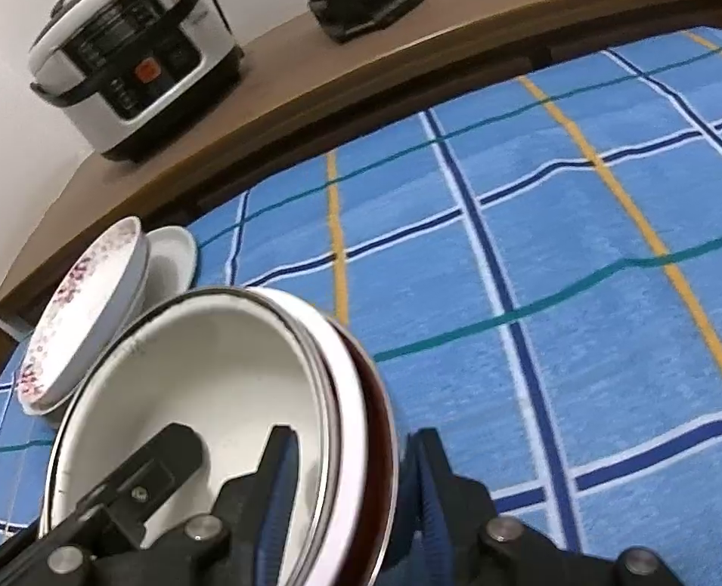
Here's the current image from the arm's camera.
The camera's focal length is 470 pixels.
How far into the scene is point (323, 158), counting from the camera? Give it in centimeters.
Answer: 35.6 cm
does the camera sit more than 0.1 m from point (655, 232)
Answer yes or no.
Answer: yes
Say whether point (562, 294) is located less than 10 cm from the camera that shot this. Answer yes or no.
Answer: no
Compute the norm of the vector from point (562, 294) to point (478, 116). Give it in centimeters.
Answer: 16.8 cm
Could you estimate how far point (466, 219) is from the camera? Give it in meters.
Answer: 0.244 m
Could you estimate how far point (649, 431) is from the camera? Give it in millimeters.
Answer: 134 mm
